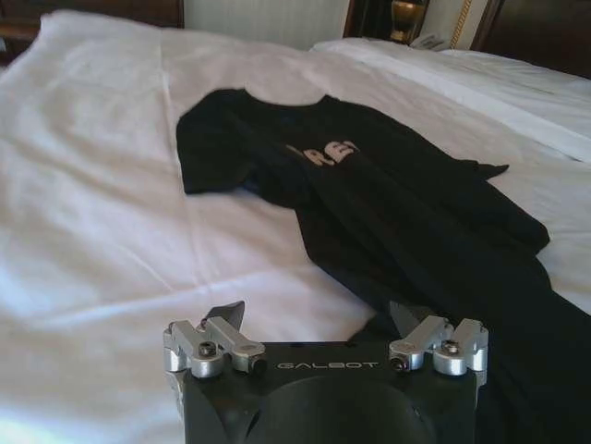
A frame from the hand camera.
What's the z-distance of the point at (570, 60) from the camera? ~1621 mm
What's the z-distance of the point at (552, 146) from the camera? ~794 mm
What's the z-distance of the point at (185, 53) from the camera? ~979 mm
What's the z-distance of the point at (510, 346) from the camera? ~269 mm
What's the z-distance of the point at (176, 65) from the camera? ~848 mm
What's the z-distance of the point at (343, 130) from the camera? ~659 mm
